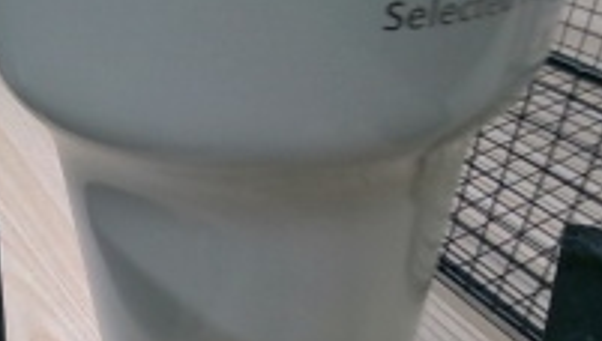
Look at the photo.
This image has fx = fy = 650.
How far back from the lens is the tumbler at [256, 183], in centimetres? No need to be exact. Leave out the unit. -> 9
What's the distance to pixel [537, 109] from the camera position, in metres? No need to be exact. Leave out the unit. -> 0.40
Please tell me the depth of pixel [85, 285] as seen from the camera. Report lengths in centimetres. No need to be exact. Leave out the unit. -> 26
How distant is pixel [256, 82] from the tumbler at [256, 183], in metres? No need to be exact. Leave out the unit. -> 0.02
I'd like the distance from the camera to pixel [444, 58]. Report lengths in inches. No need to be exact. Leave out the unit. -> 3
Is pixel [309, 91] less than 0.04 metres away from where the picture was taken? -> No
